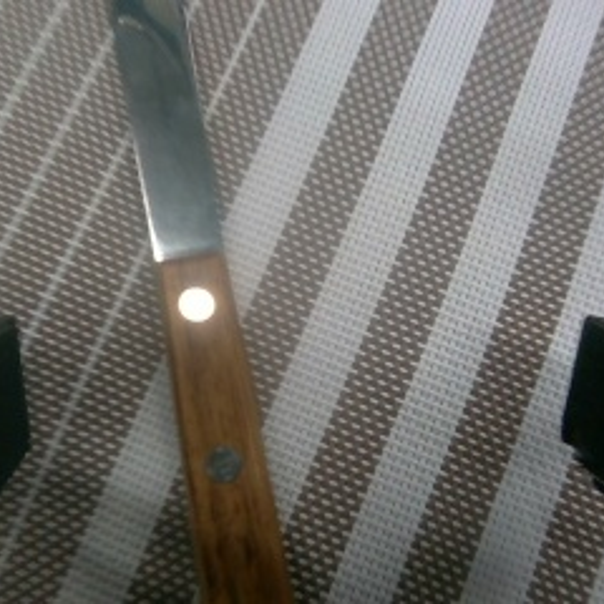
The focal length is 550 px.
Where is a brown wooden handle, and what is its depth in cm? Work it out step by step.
Position in the image: (230, 494)
Edges: (182, 438), (261, 425)
Size in pixels = √((261 − 182)² + (438 − 425)²) = 80 px
Real size ≈ 1.2 cm
Distance = focal length × real size ÷ size in pixels = 550 × 1.2 ÷ 80 = 8.2 cm
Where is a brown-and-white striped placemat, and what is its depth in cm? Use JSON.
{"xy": [497, 157], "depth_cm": 11.1}
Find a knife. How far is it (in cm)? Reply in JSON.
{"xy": [237, 547], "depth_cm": 7.9}
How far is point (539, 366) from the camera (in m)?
0.10
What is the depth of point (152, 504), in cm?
10.1
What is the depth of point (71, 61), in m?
0.11
